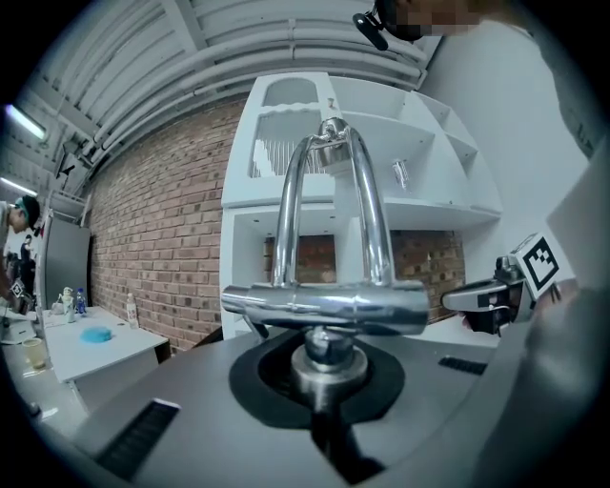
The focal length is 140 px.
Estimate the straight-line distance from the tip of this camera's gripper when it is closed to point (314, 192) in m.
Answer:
0.230

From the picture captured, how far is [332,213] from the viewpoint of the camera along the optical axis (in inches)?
11.95

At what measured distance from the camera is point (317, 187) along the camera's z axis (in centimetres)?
27.8

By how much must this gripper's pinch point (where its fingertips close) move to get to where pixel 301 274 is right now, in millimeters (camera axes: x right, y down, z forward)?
(-28, 66, 451)

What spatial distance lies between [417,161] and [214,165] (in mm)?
996

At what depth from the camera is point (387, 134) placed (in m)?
0.402

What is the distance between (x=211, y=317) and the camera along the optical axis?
1.730 feet

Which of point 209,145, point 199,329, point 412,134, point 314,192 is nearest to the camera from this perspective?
point 314,192

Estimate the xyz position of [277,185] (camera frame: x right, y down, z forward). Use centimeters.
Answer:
(-5.9, -12.2, 28.0)

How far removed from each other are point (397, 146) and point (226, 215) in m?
0.646

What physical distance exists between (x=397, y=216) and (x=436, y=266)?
17.98 inches

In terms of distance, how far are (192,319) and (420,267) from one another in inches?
43.30

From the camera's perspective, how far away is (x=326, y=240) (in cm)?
58.1

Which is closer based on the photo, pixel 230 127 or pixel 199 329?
pixel 199 329

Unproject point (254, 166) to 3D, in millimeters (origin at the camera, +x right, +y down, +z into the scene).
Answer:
(-120, -183, 300)

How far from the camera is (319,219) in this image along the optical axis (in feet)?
1.132

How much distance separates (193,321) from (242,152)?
72.9 cm

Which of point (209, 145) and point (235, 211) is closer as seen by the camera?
point (235, 211)

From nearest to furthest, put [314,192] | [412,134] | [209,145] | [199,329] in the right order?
1. [314,192]
2. [412,134]
3. [199,329]
4. [209,145]

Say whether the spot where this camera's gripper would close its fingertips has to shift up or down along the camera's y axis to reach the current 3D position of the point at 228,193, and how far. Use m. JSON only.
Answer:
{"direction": "up", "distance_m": 0.163}

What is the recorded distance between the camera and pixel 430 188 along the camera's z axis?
0.441 m

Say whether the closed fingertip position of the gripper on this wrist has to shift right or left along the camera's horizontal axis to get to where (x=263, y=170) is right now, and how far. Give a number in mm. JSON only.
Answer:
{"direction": "left", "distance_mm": 106}

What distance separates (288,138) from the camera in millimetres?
315

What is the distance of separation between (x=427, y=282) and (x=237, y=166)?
2.822 ft

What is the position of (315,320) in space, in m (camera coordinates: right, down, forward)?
(0.004, 0.036, 0.064)

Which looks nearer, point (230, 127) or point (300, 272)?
point (300, 272)

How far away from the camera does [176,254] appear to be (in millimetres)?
573
